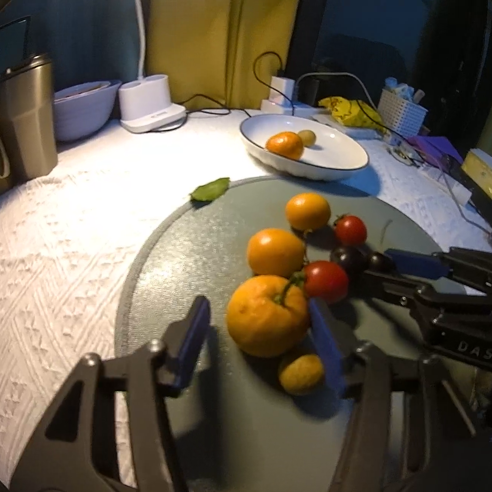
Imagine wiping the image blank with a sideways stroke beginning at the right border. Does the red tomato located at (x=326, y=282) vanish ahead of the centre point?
yes
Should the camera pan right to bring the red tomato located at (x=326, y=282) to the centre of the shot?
yes
